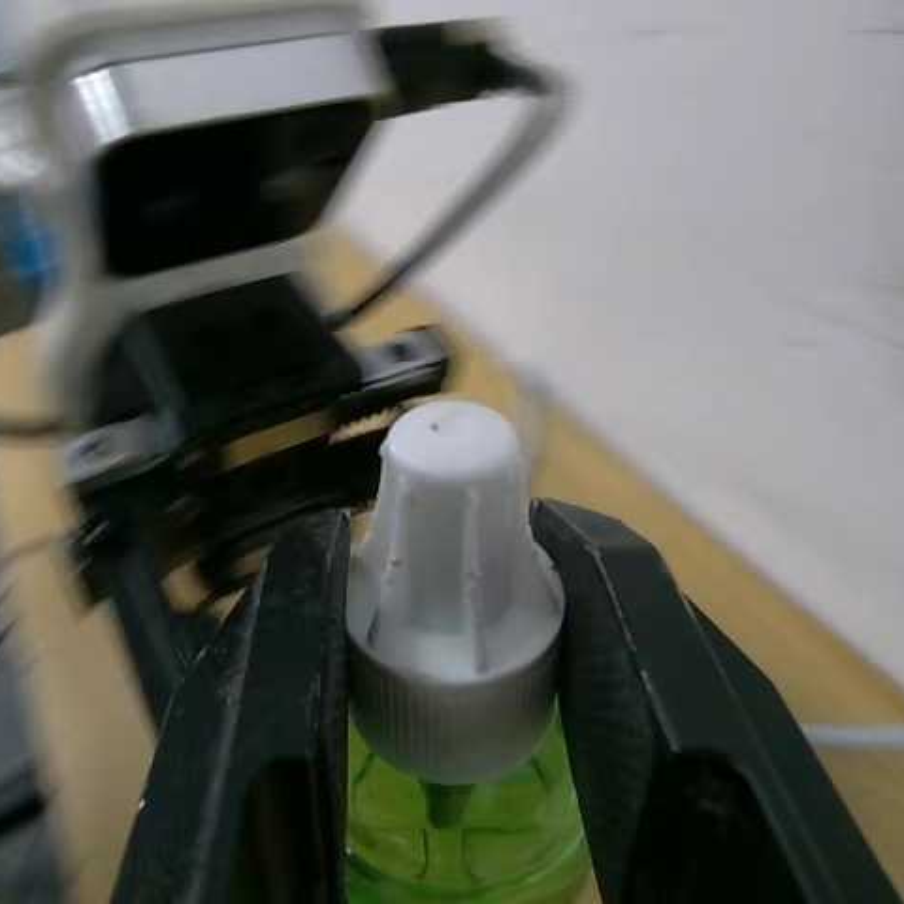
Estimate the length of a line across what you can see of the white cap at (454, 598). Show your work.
Real size ~ 4.2 cm
Opposite edges: (454, 402), (454, 782)
Size in pixels = 782 - 402 = 380 px
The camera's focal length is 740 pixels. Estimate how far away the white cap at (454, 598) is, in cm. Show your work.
Distance = focal length * real size / size in pixels = 740 * 4.2 / 380 = 8.2 cm
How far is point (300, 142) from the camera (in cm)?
10.5
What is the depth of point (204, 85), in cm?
9.4
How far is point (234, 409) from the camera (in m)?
0.128
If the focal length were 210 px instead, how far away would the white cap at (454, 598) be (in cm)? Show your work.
Distance = focal length * real size / size in pixels = 210 * 4.2 / 380 = 2.3 cm
